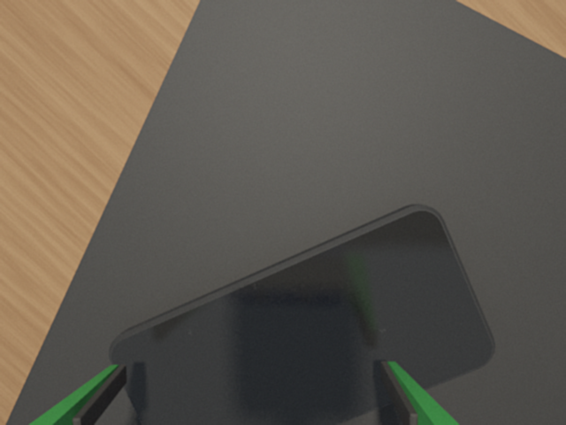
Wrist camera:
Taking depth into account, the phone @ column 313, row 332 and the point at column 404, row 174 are 7.0 cm apart.
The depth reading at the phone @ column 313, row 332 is 12.3 cm.
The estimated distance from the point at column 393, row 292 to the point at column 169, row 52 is 12.5 cm.
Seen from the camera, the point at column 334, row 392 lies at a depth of 12.4 cm.
